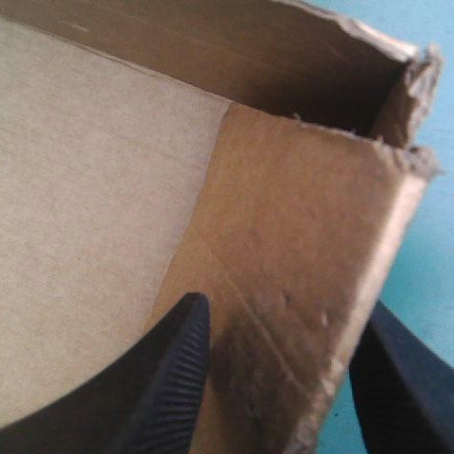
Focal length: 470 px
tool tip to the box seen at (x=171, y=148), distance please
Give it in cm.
About 9.5 cm straight-line.
